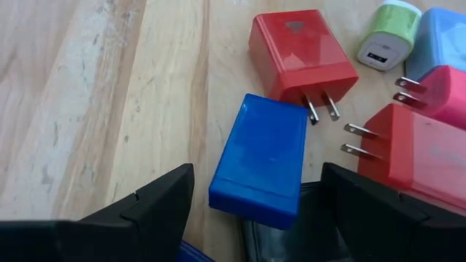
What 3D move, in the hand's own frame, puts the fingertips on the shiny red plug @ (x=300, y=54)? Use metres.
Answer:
Right 0.025 meters, then up 0.050 meters, then forward 0.038 meters
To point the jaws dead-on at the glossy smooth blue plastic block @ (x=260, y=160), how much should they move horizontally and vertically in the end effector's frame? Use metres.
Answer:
Right 0.000 meters, then up 0.011 meters
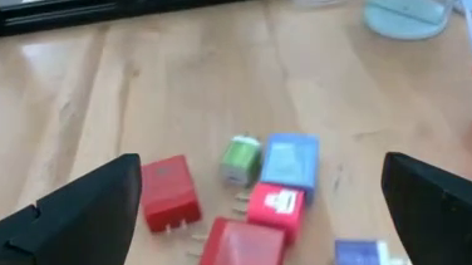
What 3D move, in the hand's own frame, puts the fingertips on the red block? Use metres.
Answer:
Left 0.054 meters, then down 0.133 meters, then forward 0.191 meters
